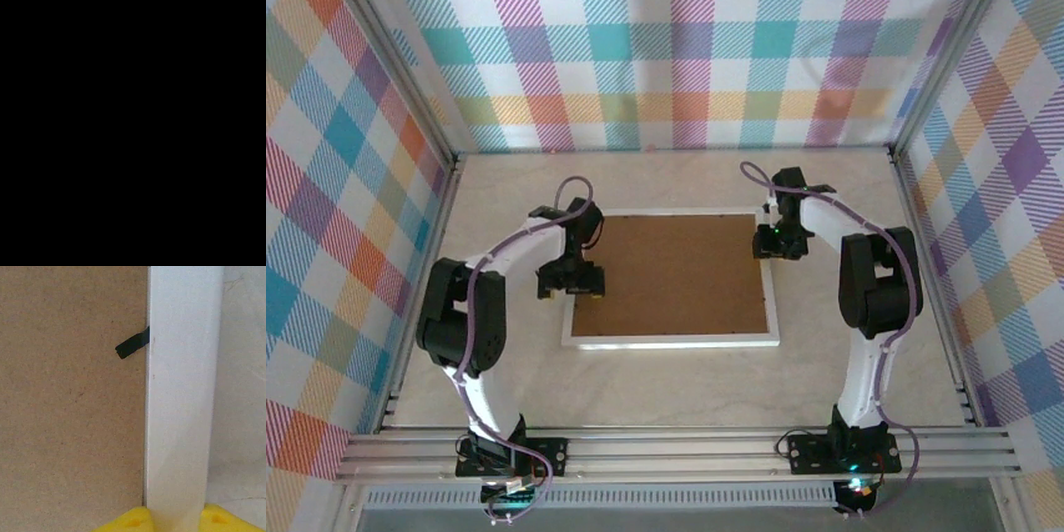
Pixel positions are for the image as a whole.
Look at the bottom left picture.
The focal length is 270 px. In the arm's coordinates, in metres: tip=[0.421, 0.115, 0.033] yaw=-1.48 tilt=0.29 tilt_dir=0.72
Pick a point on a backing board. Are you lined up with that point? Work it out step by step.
Backing board: at (44, 406)
Going straight down, the gripper lands at: (170, 523)
Error right in the picture: about -0.056 m
Error up in the picture: about 0.035 m
Picture right, in the arm's axes = (cos(yaw), sin(yaw)) = (cos(-1.48), sin(-1.48)) = (0.091, -0.996)
Picture up, in the arm's axes = (-sin(yaw), cos(yaw)) = (0.996, 0.091)
Move = error right * picture right + error up * picture up = -0.056 * (0.091, -0.996) + 0.035 * (0.996, 0.091) = (0.030, 0.059) m
Target = tip + move = (0.421, 0.115) + (0.030, 0.059) = (0.451, 0.174) m
Length of the move = sqrt(0.030^2 + 0.059^2) = 0.066 m
Lined up (within 0.02 m)? 0.066 >= 0.02, so no
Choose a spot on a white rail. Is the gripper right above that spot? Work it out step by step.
White rail: at (183, 392)
Going straight down, the gripper lands at: (170, 523)
Error right in the picture: about 0.004 m
Error up in the picture: about 0.044 m
Picture right, in the arm's axes = (cos(yaw), sin(yaw)) = (cos(-1.48), sin(-1.48)) = (0.091, -0.996)
Picture up, in the arm's axes = (-sin(yaw), cos(yaw)) = (0.996, 0.091)
Move = error right * picture right + error up * picture up = 0.004 * (0.091, -0.996) + 0.044 * (0.996, 0.091) = (0.044, 0.000) m
Target = tip + move = (0.421, 0.115) + (0.044, 0.000) = (0.465, 0.115) m
Length of the move = sqrt(0.044^2 + 0.000^2) = 0.044 m
Lined up (within 0.02 m)? 0.044 >= 0.02, so no
